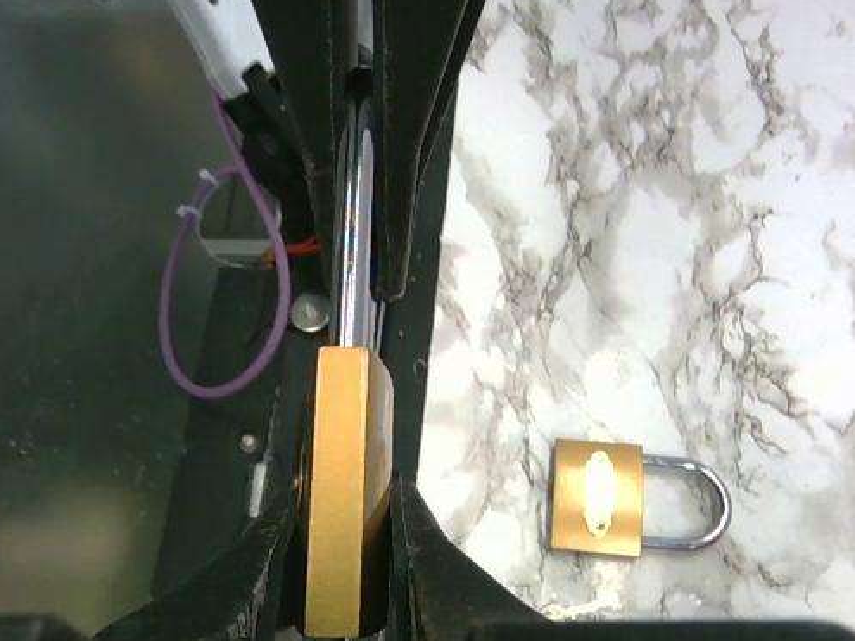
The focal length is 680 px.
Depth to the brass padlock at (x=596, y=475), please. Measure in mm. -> 395 millimeters.
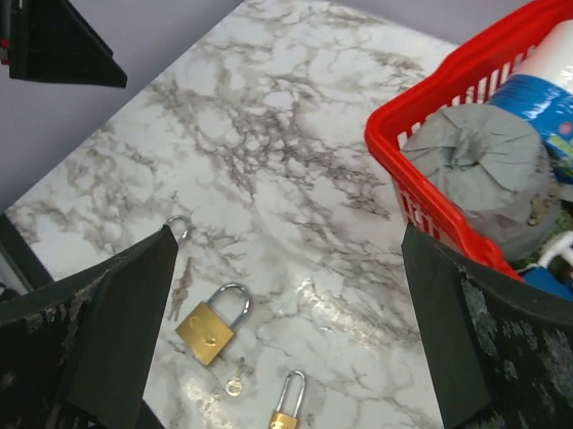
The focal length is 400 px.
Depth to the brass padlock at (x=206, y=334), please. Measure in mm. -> 503 millimeters.
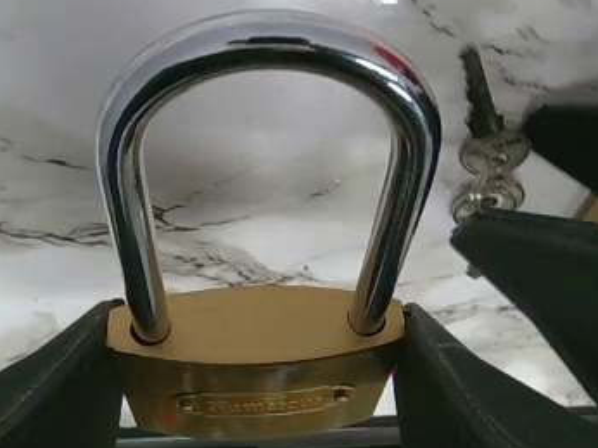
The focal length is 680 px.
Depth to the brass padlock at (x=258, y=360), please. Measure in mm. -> 124 millimeters.
